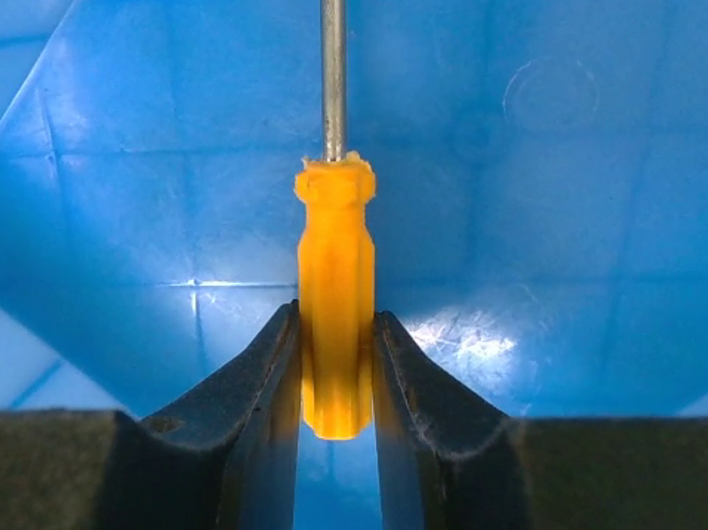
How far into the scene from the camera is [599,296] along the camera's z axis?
14.4 cm

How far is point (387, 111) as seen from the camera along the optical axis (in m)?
0.133

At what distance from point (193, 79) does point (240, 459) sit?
0.099m

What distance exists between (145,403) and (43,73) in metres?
0.099

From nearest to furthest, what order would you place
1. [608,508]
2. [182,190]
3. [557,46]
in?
[608,508], [557,46], [182,190]

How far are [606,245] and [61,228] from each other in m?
0.141

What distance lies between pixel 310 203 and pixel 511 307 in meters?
0.059

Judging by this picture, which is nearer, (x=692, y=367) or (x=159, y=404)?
(x=692, y=367)

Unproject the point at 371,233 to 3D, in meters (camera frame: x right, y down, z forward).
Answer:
(0.004, -0.008, 0.146)

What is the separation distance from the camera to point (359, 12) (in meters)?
0.125

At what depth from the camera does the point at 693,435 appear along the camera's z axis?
34mm

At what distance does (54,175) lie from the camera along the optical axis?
150 millimetres

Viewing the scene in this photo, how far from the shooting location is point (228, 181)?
5.70 inches

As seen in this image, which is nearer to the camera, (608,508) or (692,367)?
(608,508)

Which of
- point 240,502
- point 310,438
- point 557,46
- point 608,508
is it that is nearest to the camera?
point 608,508

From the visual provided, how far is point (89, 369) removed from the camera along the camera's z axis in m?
0.177

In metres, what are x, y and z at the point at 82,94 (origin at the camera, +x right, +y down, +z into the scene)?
(-0.067, -0.042, 0.140)

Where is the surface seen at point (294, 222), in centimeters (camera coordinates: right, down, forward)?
(-1.5, -1.1, 14.7)

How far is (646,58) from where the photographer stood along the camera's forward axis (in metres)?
0.122

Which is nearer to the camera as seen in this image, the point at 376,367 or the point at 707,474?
the point at 707,474

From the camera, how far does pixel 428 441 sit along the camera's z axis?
6.5 cm

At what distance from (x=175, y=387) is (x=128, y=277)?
0.037 m

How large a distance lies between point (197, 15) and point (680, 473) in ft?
0.427
